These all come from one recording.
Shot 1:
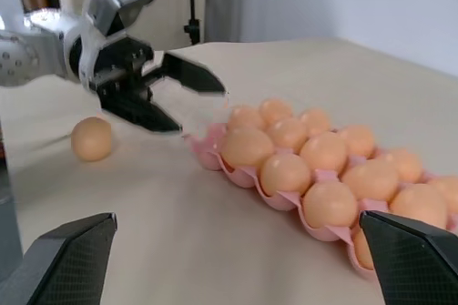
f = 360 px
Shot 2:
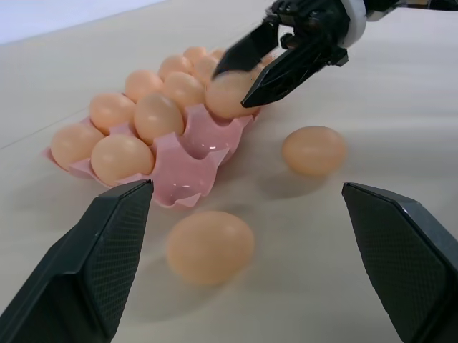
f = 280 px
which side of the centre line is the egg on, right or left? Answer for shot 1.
right
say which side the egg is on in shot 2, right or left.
left
